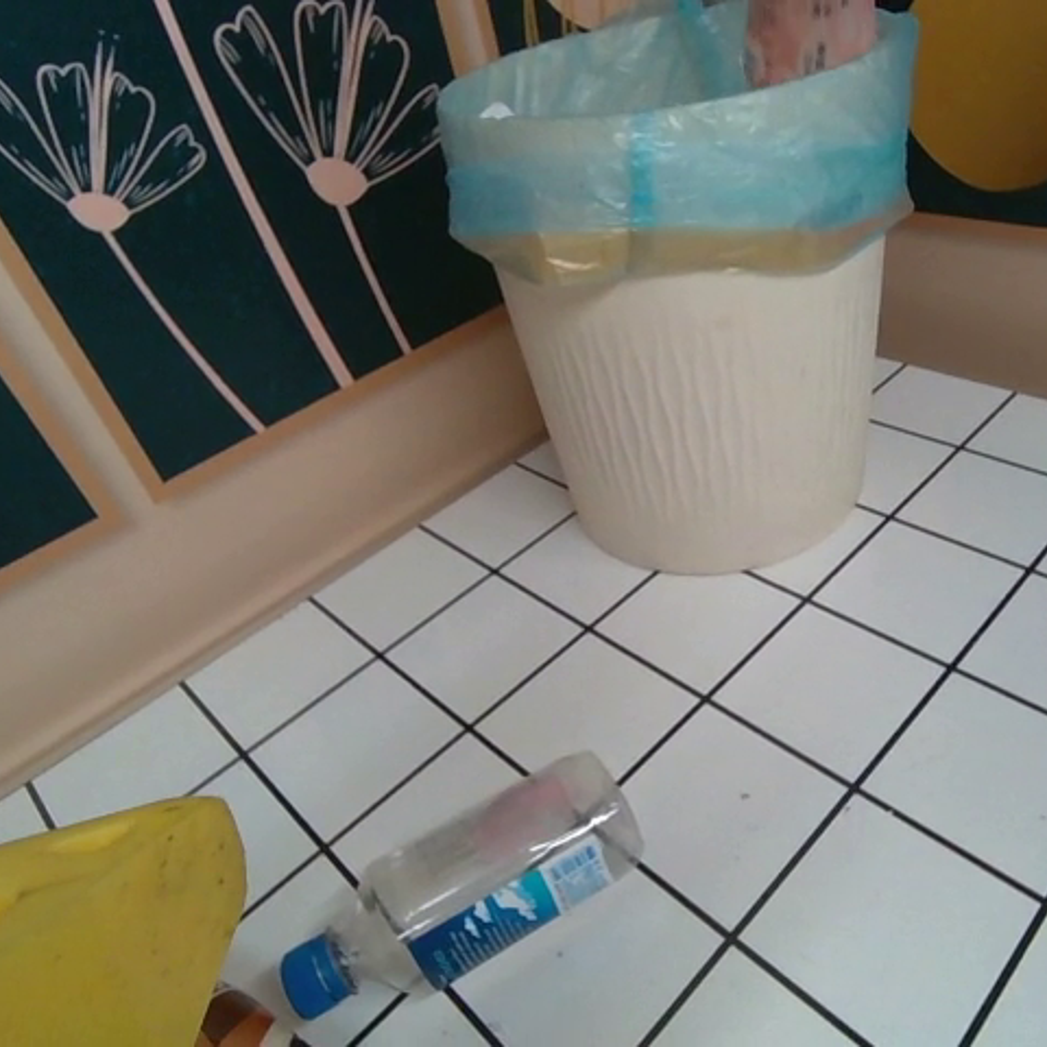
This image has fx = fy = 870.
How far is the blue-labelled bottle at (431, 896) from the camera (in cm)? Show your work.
Actual size ≈ 6.2 cm
Edge pixels: (401, 846), (475, 967)
Size in pixels = √((475 - 401)² + (967 - 846)²) = 142 px
Distance from the camera = focal length · actual size / size in pixels = 870 · 6.2 / 142 = 38.0 cm
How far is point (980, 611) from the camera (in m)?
0.52
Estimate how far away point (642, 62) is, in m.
0.59
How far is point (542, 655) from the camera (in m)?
0.55
